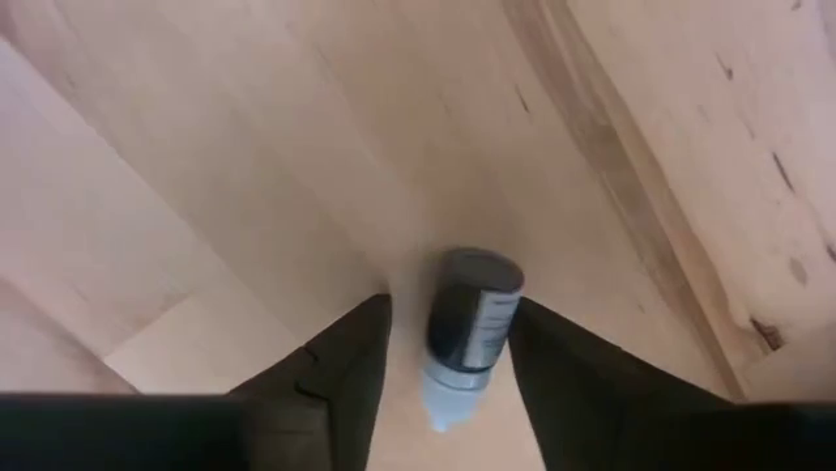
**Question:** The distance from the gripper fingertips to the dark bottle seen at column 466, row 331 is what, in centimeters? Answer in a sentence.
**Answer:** Measured from the fingertips, the dark bottle seen at column 466, row 331 is 1.5 cm away.

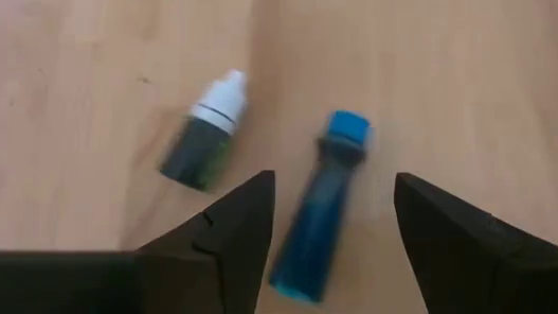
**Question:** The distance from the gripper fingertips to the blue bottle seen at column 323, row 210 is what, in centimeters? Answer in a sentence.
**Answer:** Measured from the fingertips, the blue bottle seen at column 323, row 210 is 1.3 cm away.

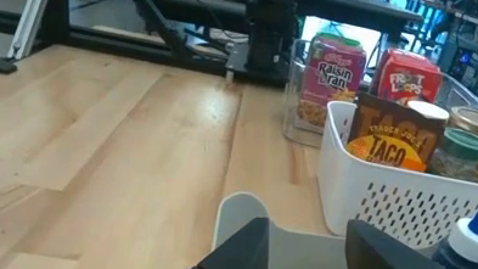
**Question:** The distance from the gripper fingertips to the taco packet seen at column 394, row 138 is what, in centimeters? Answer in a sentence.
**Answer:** Measured from the fingertips, the taco packet seen at column 394, row 138 is 26.8 cm away.

